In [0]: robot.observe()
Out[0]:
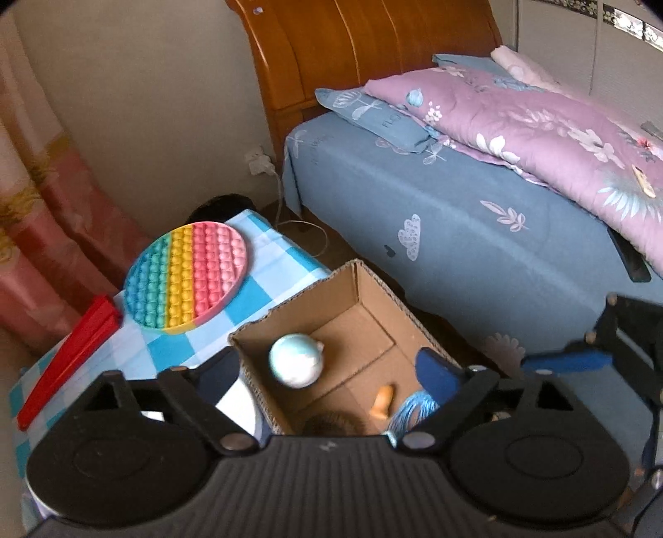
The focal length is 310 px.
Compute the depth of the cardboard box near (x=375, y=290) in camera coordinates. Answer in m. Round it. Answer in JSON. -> {"answer_m": 0.28}
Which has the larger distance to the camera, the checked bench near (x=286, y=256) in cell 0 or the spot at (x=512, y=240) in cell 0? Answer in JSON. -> {"answer": "spot at (x=512, y=240) in cell 0"}
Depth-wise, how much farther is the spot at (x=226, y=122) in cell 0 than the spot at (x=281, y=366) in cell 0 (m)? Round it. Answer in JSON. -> {"answer_m": 0.74}
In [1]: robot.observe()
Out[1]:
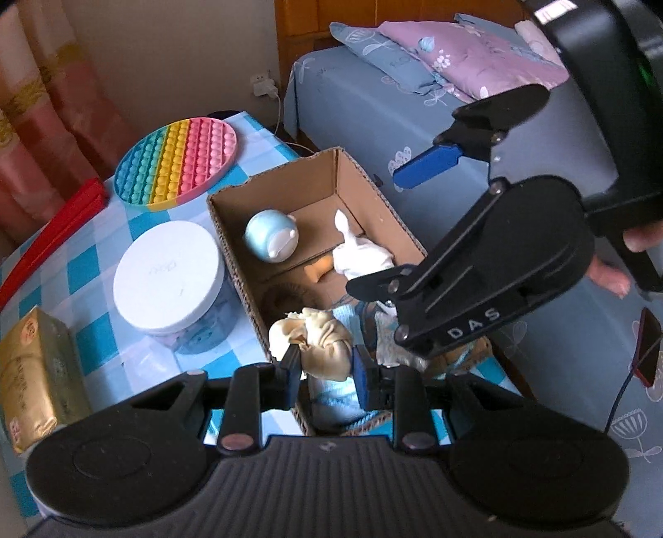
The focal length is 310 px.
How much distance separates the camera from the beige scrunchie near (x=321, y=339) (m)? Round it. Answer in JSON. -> {"answer_m": 0.15}
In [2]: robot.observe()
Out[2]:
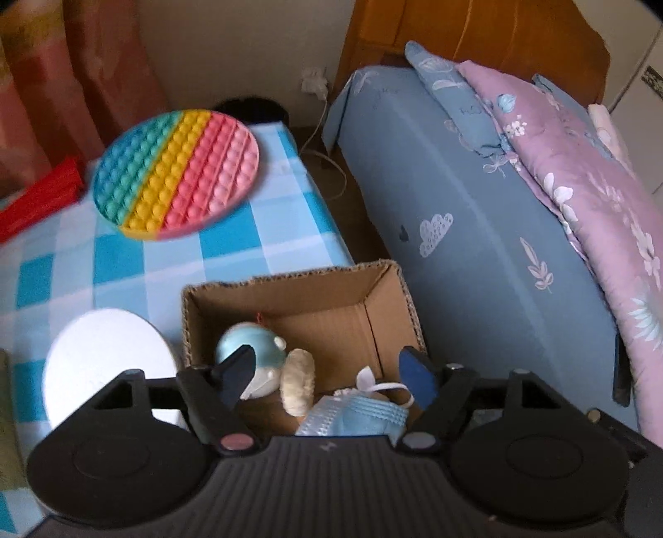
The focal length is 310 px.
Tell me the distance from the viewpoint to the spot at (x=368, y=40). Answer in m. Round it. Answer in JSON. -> {"answer_m": 0.70}
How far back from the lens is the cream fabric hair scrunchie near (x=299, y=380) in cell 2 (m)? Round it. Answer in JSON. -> {"answer_m": 0.18}
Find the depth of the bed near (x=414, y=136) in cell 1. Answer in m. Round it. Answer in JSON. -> {"answer_m": 0.64}
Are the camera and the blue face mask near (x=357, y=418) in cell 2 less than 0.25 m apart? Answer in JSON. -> {"answer": true}
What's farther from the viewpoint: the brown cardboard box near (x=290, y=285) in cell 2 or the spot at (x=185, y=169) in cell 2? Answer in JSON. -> {"answer": "spot at (x=185, y=169) in cell 2"}
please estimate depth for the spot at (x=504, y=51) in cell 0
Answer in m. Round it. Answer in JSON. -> {"answer_m": 1.05}
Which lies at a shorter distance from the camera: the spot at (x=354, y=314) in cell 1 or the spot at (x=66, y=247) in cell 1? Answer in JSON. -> {"answer": "spot at (x=354, y=314) in cell 1"}
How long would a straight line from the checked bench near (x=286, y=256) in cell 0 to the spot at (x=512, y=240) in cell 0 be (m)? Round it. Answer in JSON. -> {"answer_m": 0.44}
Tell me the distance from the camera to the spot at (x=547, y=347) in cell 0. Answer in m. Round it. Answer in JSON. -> {"answer_m": 0.53}
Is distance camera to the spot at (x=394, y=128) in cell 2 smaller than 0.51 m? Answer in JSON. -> {"answer": false}
